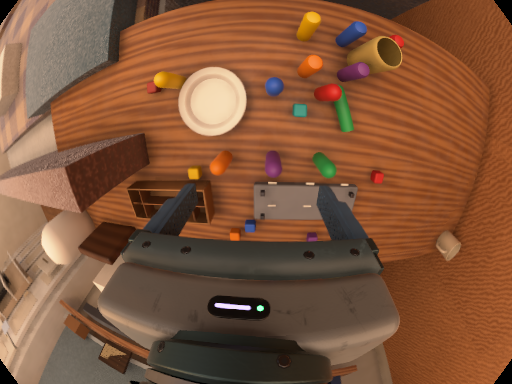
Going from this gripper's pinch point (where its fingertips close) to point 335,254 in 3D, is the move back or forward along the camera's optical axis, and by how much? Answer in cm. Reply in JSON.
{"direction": "back", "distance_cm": 9.7}

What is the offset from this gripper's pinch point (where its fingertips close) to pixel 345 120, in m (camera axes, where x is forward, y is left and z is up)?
(0.143, -0.172, 0.139)

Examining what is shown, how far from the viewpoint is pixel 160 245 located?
7.2 cm

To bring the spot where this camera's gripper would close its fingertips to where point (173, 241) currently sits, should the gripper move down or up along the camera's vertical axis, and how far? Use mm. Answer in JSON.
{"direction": "down", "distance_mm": 20}

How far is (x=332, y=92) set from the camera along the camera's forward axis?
23.5 centimetres

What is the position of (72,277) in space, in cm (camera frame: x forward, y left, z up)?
(114.2, 203.2, -94.7)

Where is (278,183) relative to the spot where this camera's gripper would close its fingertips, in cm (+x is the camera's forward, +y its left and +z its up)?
(23.0, -4.8, 2.0)

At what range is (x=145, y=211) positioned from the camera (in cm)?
41.7

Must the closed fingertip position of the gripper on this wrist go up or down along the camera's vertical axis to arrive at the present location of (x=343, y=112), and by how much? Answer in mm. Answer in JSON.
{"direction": "up", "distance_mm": 153}

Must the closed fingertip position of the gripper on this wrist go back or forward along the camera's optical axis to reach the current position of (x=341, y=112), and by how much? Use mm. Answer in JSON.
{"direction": "forward", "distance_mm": 139}

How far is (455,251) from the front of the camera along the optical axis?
39.3cm

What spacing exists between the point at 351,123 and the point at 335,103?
50 mm

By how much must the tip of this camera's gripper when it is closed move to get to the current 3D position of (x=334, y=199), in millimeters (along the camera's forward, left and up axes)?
(-31, -60, -4)

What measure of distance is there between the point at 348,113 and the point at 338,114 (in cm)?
2.0

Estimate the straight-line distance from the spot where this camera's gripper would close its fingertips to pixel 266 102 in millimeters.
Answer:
243

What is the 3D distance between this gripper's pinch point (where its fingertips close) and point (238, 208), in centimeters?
28.5

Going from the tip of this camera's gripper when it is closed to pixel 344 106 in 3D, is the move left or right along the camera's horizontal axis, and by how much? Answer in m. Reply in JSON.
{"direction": "right", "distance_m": 0.167}

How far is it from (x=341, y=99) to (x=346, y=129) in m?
0.060

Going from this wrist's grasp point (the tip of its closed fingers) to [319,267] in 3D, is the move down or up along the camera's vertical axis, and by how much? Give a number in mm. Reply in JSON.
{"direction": "down", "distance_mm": 26}

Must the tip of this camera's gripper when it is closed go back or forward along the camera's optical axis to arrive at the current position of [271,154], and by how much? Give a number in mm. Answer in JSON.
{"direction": "forward", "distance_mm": 181}
